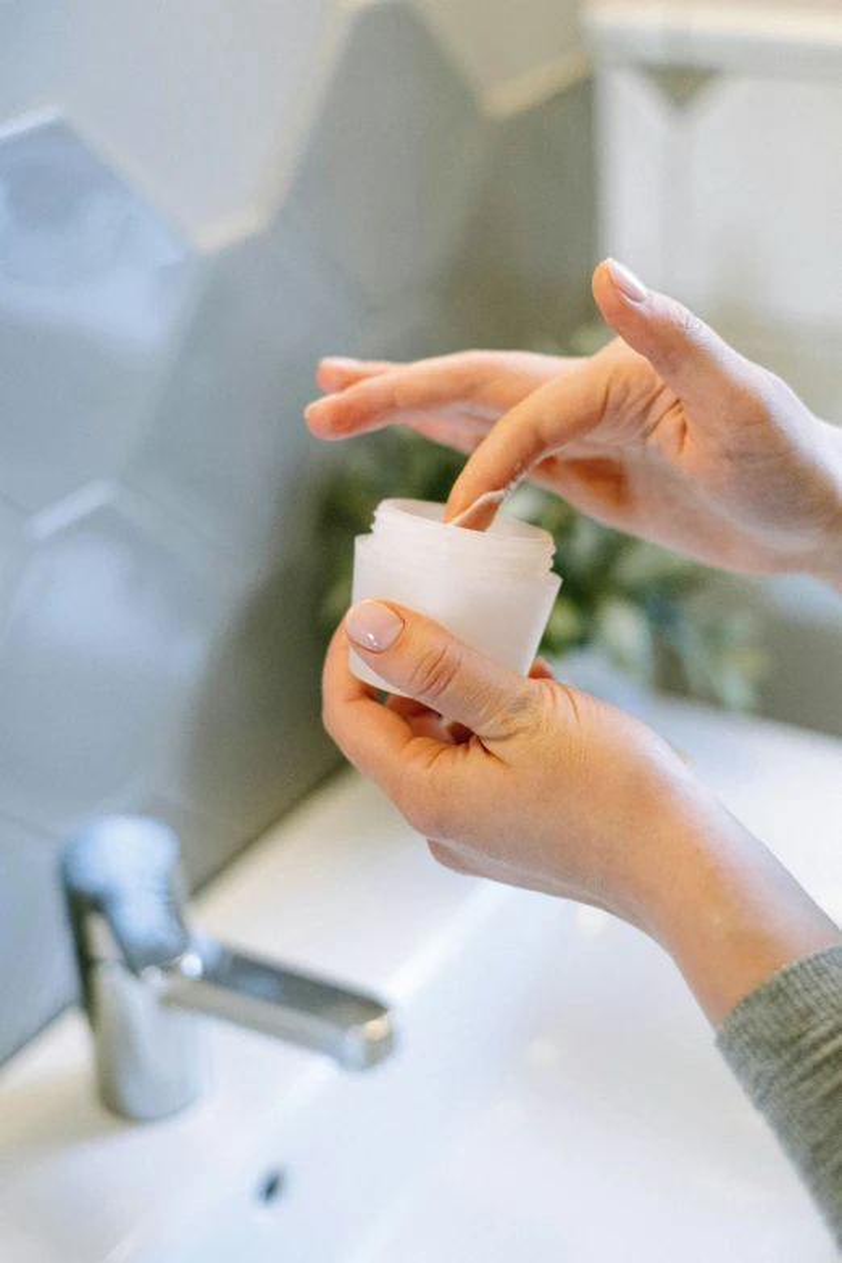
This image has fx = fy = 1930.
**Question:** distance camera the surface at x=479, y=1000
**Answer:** 808 millimetres

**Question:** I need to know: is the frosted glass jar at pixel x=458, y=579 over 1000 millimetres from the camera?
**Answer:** no

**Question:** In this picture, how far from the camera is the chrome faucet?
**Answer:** 683 millimetres

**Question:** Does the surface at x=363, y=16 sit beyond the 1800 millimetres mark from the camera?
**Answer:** no

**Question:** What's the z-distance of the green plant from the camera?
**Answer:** 862 millimetres

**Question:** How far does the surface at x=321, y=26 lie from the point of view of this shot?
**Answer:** 777 millimetres

